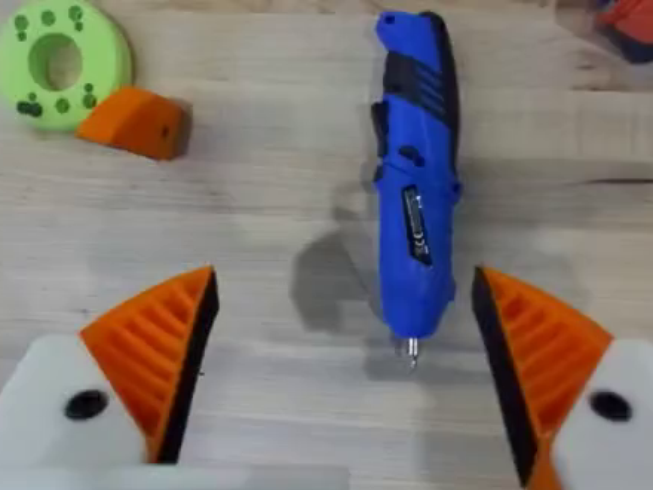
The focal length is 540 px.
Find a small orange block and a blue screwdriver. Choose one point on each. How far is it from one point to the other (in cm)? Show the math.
Small orange block: pixel (135, 121), depth ≈ 31.2 cm
Blue screwdriver: pixel (416, 113), depth ≈ 32.9 cm
Gap across the image ≈ 16.4 cm
Depth gap = 32.9 − 31.2 = 1.7 cm
Total distance = √(gap across the image² + depth gap²) = √(16.4² + 1.7²) = 16.5 cm
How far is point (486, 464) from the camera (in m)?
0.384
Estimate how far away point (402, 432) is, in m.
0.386
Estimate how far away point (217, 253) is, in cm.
38.3
